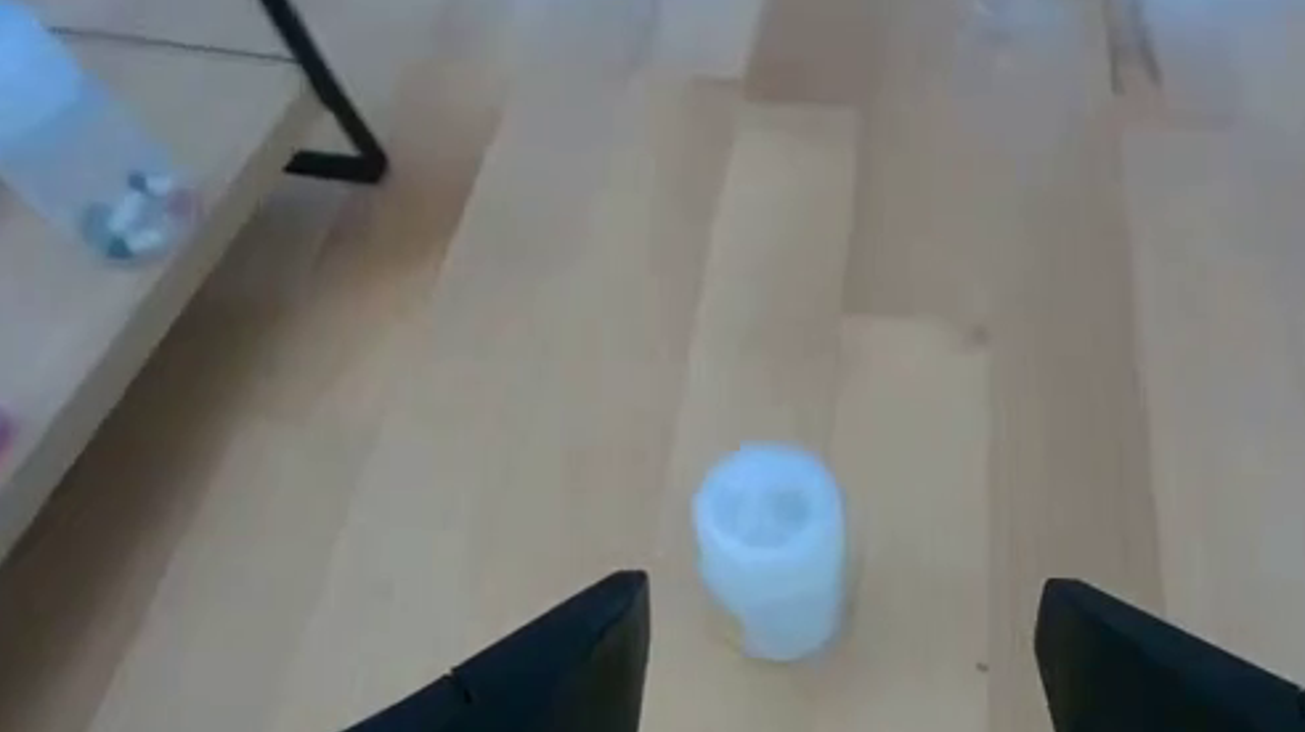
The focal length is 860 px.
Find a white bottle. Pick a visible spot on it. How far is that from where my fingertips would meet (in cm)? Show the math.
Where the fingertips would meet: at (848, 619), depth: about 11.0 cm
White bottle: at (770, 499), depth: about 18.3 cm
Ahead = object depth - fingertip depth = 18.3 - 11.0 = 7.3 cm
Right of the fingertips: about -1.0 cm
Down from the fingertips: about -1.3 cm
Straight-line distance = sqrt(ahead^2 + right^2 + down^2) = sqrt(7.3^2 + (-1.0)^2 + (-1.3)^2) = 7.5 cm
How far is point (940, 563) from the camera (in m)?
0.238
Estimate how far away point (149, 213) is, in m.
0.245
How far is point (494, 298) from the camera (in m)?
0.292
